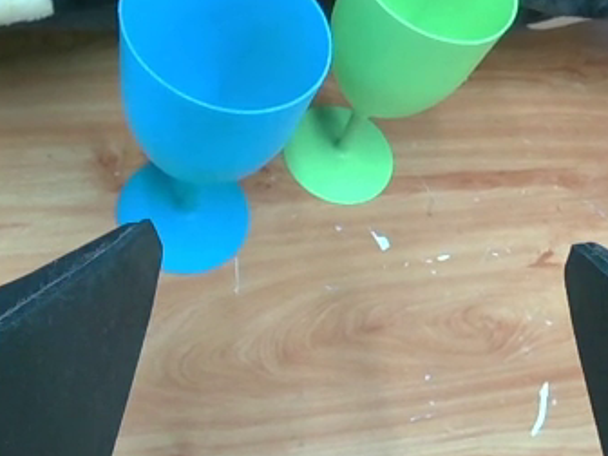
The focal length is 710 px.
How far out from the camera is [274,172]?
445mm

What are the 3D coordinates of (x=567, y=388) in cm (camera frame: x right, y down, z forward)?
(16.1, 9.8, 42.9)

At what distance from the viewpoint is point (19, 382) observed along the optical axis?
0.097 meters

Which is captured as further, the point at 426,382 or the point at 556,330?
the point at 556,330

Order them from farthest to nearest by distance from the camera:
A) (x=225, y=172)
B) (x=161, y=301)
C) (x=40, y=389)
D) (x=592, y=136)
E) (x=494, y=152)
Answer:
(x=592, y=136)
(x=494, y=152)
(x=161, y=301)
(x=225, y=172)
(x=40, y=389)

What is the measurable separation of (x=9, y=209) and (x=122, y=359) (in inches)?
11.32

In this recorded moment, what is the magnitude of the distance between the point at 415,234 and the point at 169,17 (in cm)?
21.6

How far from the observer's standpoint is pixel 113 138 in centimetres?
42.8

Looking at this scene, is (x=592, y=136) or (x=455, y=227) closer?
(x=455, y=227)

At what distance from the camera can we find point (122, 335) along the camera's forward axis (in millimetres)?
136

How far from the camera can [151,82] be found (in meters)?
0.259

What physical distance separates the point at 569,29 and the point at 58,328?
0.571 m

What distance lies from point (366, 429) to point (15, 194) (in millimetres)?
230

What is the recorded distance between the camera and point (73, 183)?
40.9cm

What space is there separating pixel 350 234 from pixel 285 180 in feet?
0.174

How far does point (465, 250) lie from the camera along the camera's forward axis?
45.5cm

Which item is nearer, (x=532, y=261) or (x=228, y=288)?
(x=228, y=288)

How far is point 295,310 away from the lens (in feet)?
1.342

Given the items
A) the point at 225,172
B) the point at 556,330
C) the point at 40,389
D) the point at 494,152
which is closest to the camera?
the point at 40,389

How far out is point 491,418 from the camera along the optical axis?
16.10 inches

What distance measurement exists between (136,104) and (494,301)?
0.870 ft

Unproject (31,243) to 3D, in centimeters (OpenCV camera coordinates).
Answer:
(-14.4, 0.7, 38.9)

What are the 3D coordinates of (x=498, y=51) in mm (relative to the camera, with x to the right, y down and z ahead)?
(156, -141, 546)
